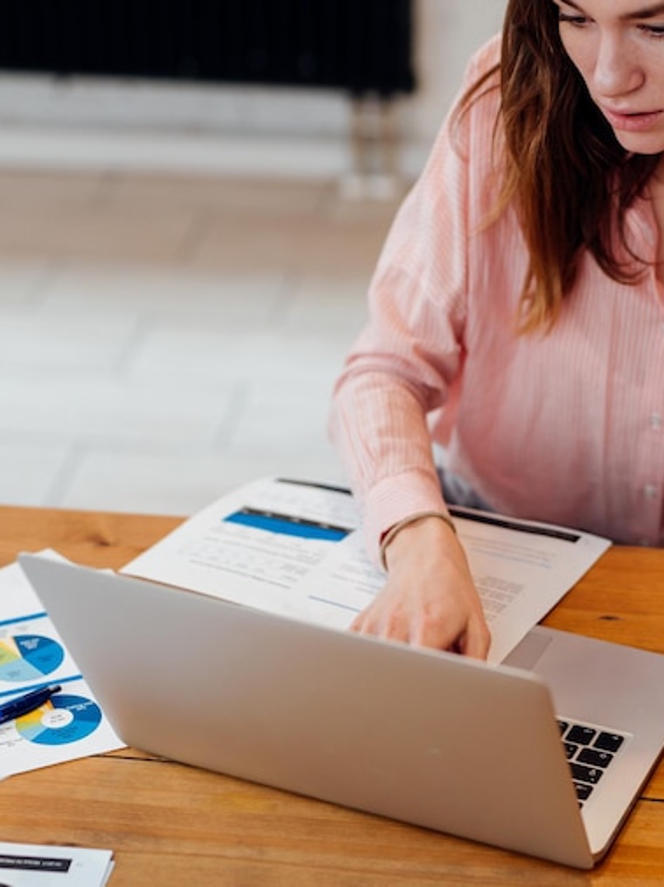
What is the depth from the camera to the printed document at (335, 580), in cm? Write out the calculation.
Opposite edges: (124, 571), (607, 543)
Real size across the line of sight ≈ 37.8 cm
Apparent size = √((607 − 124)² + (571 − 543)²) = 484 px
Focal length ≈ 1540 px
Depth = focal length × real size ÷ apparent size = 1540 × 37.8 ÷ 484 = 120.3 cm
